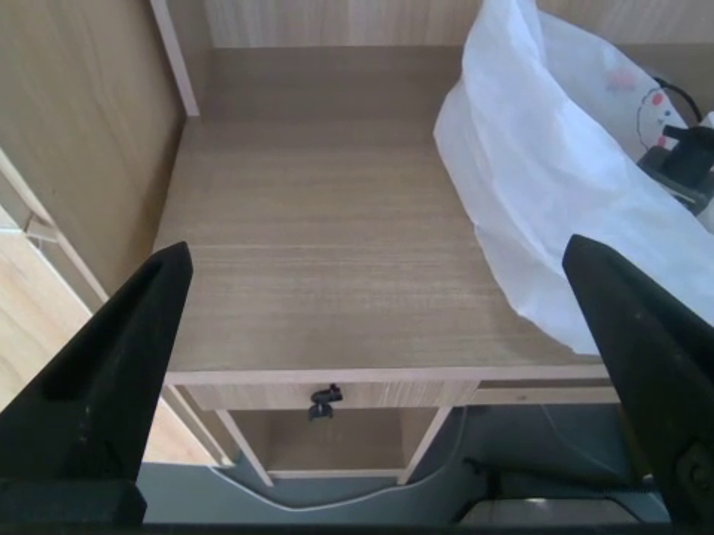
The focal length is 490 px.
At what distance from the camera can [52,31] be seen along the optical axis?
348mm

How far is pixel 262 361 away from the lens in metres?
0.406

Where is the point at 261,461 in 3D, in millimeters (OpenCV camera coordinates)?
(-163, 332, 819)

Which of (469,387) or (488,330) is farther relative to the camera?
(469,387)

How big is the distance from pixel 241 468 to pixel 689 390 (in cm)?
106.0

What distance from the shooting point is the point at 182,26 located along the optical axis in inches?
20.47

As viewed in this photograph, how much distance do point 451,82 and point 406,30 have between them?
3.90 inches

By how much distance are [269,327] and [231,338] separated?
0.113 feet

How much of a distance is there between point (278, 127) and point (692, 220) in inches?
16.39

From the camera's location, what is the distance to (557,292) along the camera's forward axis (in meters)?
0.398

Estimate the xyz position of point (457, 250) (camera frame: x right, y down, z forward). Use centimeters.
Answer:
(9.8, -1.6, 48.4)

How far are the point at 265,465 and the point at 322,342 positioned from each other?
565mm

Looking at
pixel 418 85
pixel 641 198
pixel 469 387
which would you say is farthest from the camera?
pixel 418 85

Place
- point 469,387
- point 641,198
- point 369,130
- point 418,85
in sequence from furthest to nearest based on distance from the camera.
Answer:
1. point 418,85
2. point 369,130
3. point 469,387
4. point 641,198

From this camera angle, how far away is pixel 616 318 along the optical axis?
108 millimetres

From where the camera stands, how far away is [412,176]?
21.24 inches

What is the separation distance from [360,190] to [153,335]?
0.432 m

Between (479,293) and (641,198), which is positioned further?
(479,293)

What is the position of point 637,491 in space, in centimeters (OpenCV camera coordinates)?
(59.0, 47.3, 105.0)

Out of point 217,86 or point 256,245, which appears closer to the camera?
point 256,245

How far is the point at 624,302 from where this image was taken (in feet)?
0.348

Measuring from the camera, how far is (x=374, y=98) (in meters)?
0.614

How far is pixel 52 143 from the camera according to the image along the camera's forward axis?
35.6 centimetres
